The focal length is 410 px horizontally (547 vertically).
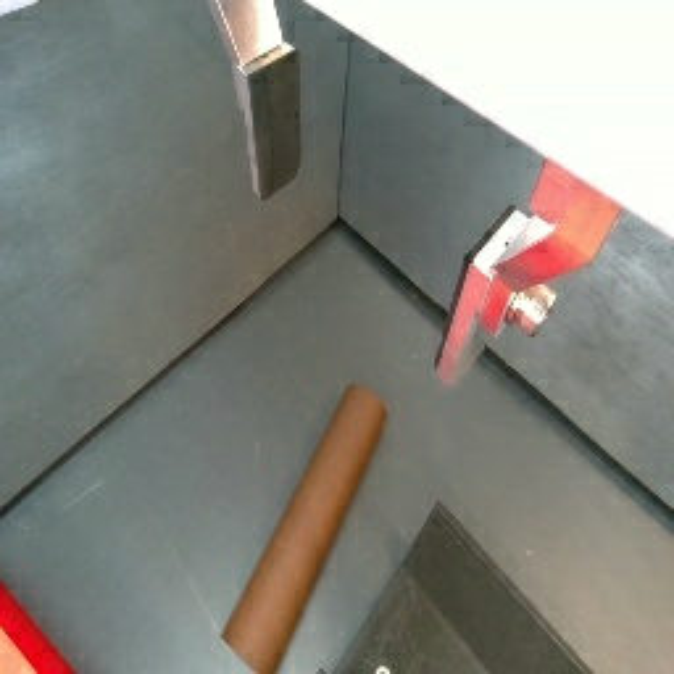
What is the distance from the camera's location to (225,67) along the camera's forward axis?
0.345 m

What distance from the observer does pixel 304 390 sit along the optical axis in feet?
1.077

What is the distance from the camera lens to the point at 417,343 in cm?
34.9

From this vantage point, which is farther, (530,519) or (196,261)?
(196,261)

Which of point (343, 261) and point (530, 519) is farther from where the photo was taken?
point (343, 261)

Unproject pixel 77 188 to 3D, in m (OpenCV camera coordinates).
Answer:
(-0.181, -0.082, 0.294)

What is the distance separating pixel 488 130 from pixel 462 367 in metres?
0.267

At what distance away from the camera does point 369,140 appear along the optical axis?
0.394 meters

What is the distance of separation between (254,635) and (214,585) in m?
0.046

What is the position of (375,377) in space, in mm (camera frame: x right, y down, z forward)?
(37, 23, 334)

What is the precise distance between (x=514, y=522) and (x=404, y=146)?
25.3cm

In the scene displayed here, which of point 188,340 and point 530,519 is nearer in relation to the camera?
point 530,519

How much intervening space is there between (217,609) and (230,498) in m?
0.054

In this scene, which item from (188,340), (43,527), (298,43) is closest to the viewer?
(43,527)

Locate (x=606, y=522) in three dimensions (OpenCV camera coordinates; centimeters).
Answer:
(19.0, 9.4, 27.9)

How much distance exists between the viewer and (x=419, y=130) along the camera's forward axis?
0.368 m

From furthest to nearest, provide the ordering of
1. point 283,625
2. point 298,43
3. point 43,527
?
point 298,43, point 43,527, point 283,625

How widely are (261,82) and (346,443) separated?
0.194 metres

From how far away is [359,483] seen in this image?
0.285 metres

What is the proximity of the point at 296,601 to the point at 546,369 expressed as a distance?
0.727 feet

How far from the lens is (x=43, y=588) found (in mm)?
261

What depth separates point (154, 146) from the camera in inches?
12.54

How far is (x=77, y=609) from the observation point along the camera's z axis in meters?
0.256
